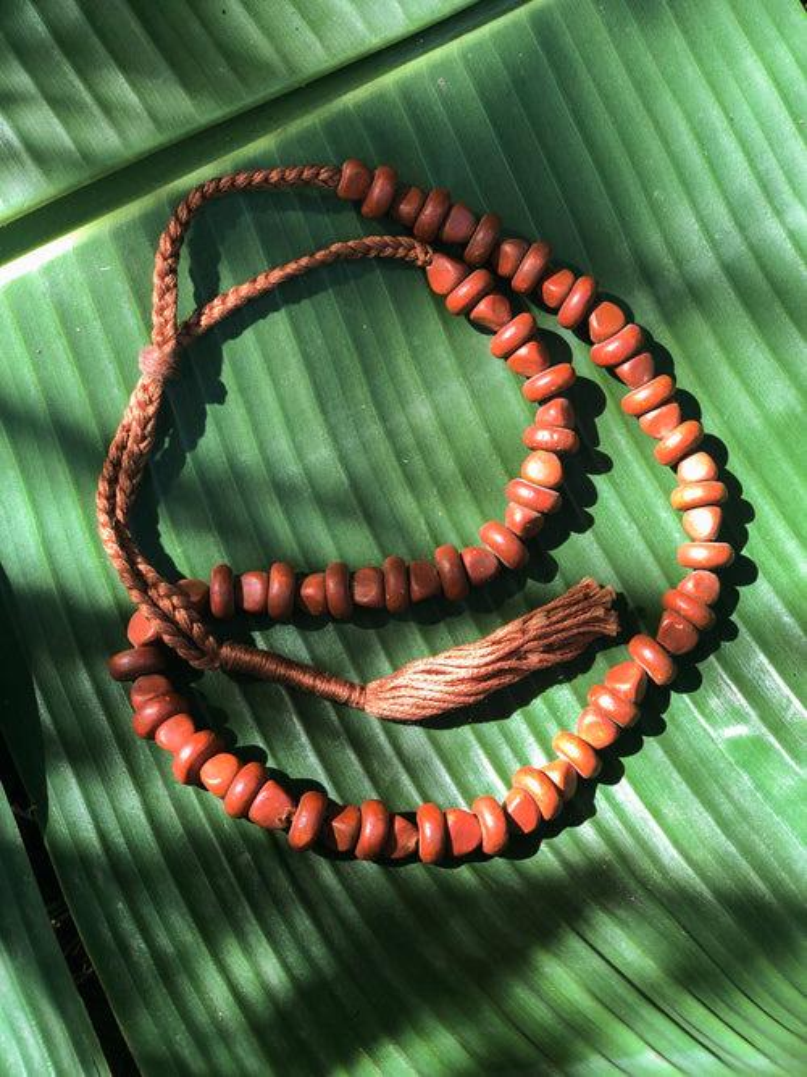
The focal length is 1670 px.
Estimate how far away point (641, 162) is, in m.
0.527
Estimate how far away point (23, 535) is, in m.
0.520
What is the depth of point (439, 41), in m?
0.520
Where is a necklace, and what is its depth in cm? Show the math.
Position in the image: (412, 580)
Edge pixels: (344, 851), (485, 217)
Apparent size = √((485 − 344)² + (851 − 217)²) = 649 px
True size ≈ 20.0 cm
Depth = focal length × true size ÷ apparent size = 1670 × 20.0 ÷ 649 = 51.5 cm
